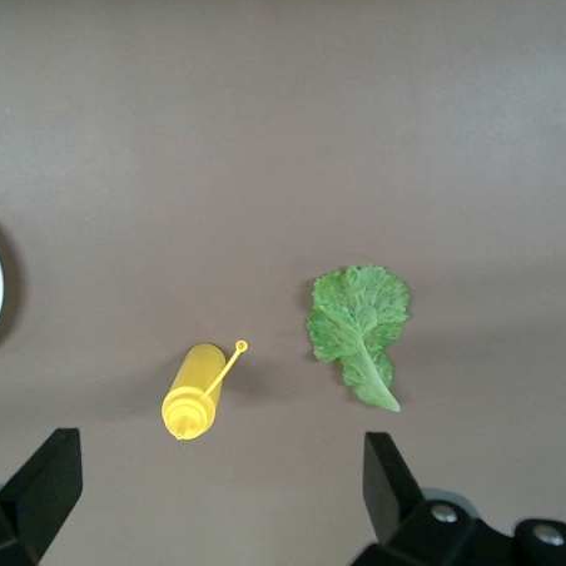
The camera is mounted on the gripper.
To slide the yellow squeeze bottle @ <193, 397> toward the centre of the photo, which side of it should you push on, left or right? left
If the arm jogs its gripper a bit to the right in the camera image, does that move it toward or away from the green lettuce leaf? toward
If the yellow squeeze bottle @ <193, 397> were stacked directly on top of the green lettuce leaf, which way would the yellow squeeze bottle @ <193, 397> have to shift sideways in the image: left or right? right
